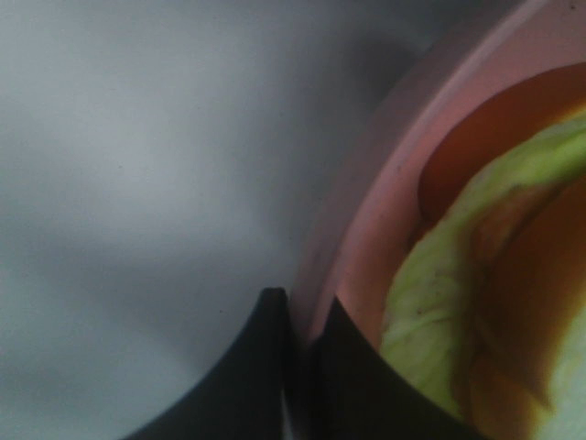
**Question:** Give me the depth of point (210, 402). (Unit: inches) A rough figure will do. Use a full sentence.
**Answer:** Point (210, 402) lies at roughly 3 inches from the camera.

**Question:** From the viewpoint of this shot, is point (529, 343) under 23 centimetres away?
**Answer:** Yes.

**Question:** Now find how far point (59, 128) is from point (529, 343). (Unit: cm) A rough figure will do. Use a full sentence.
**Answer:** The 3D distance between point (529, 343) and point (59, 128) comes to 16 centimetres.

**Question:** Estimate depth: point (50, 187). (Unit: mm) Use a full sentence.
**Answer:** Looking through the camera, point (50, 187) is about 175 millimetres away.

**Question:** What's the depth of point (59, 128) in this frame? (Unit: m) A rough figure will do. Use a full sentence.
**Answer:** From where the picture was taken, point (59, 128) is about 0.17 metres away.

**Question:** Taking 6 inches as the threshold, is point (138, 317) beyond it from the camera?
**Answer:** Yes.

